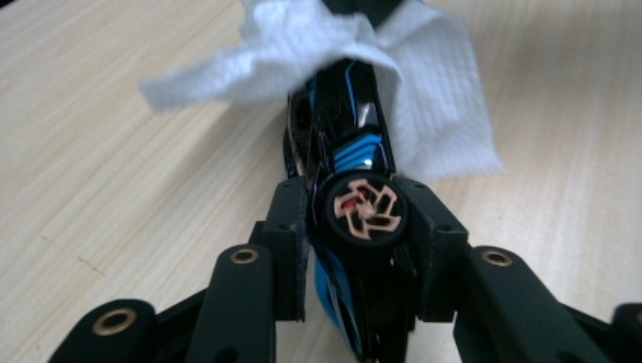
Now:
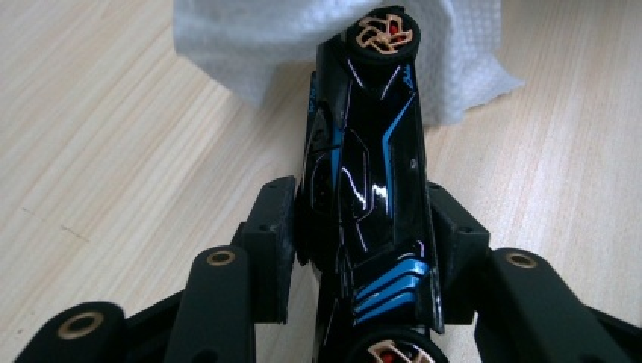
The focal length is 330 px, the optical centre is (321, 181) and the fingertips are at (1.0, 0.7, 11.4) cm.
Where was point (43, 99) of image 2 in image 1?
[75, 131]
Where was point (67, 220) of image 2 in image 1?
[85, 251]
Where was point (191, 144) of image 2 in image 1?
[216, 184]
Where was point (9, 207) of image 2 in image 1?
[29, 235]
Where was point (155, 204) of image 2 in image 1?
[175, 242]
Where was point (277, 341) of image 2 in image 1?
out of view
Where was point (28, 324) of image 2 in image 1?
[30, 359]
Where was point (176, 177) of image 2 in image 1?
[198, 216]
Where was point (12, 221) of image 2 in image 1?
[30, 249]
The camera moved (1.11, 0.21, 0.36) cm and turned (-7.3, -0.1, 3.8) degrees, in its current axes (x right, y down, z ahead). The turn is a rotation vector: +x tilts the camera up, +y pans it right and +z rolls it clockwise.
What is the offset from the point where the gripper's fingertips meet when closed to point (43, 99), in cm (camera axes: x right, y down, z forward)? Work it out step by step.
In image 1: (75, 131)
Lens distortion: small
Without the rotation = (75, 131) rotated by (7.3, 0.1, -3.8) degrees = (66, 104)
Disparity in x = 66 - 43 = 23 px
Pixels from centre = 66 - 321 = -255 px
Depth = (focal length * move right - pixels from centre * move ahead) / disparity = (330 * 1.11 - (-255) * 0.36) / 23 = (366.3 - (-91.8)) / 23 = 458.1 / 23 = 19.9 cm
Right of the camera ≈ -17.0 cm
Down from the camera ≈ -5.1 cm
From the fingertips = (right, down, depth) - fingertips = (-17.0, -5.1, 19.9) - (1.0, 0.7, 11.4) = (-18.0, -5.8, 8.5) cm
Between the fingers? no
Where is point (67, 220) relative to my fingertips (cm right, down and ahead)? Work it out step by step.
In image 1: (85, 251)
Lens distortion: small
Without the rotation = (85, 251) rotated by (7.3, 0.1, -3.8) degrees = (95, 223)
Disparity in x = 95 - 67 = 28 px
Pixels from centre = 95 - 321 = -226 px
Depth = (focal length * move right - pixels from centre * move ahead) / disparity = (330 * 1.11 - (-226) * 0.36) / 28 = (366.3 - (-81.36)) / 28 = 447.66 / 28 = 16.0 cm
Right of the camera ≈ -12.5 cm
Down from the camera ≈ 1.9 cm
From the fingertips = (right, down, depth) - fingertips = (-12.5, 1.9, 16.0) - (1.0, 0.7, 11.4) = (-13.5, 1.2, 4.6) cm
Between the fingers? no
